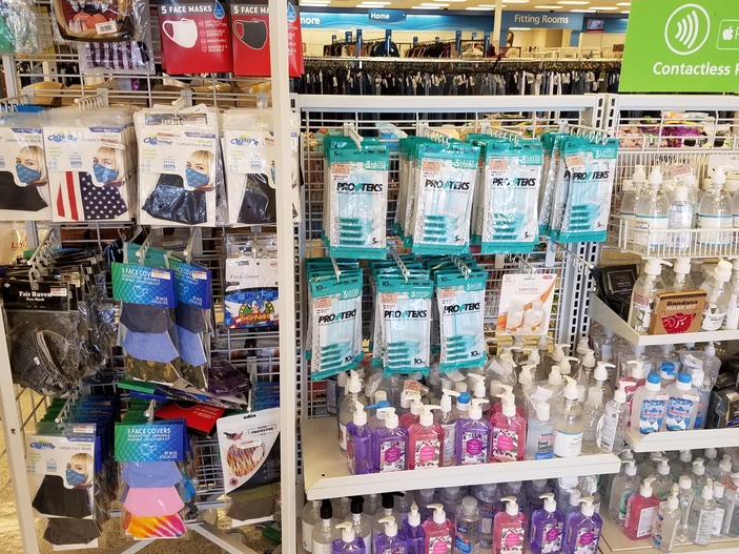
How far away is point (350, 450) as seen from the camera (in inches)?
75.7

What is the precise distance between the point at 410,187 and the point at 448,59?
4.80 metres

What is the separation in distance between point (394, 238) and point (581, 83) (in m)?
5.71

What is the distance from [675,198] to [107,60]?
1717mm

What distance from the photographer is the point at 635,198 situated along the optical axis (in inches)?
74.5

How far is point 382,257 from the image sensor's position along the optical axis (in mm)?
1760

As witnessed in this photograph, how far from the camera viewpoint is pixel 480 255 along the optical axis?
2.21 meters

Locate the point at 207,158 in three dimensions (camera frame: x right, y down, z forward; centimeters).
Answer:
(-41, -30, 156)

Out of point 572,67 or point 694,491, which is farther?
point 572,67

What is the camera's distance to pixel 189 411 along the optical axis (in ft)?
6.17

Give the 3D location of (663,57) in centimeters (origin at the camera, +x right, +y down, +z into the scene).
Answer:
(91, -68, 186)

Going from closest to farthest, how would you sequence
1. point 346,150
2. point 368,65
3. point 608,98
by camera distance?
1. point 346,150
2. point 608,98
3. point 368,65

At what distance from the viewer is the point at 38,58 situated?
1.79m

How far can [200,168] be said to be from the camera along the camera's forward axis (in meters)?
1.56

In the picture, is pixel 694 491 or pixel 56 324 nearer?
pixel 56 324

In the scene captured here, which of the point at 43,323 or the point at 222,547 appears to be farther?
the point at 222,547

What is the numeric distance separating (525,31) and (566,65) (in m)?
13.5

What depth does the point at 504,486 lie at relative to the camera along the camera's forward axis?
7.01 ft

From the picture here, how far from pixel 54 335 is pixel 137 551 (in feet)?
3.20

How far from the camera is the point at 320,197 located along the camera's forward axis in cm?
200

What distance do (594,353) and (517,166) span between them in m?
0.85

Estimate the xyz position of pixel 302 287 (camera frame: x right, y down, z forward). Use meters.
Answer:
(-0.22, 0.03, 2.04)

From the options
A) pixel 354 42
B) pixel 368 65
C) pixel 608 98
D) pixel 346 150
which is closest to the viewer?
pixel 346 150
